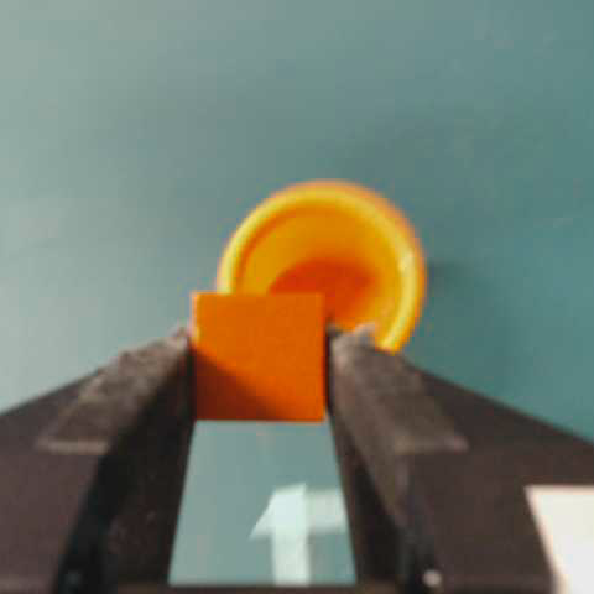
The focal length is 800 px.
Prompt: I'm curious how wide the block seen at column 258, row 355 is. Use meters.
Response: 0.023 meters

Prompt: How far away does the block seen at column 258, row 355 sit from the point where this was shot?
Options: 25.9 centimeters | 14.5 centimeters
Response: 14.5 centimeters

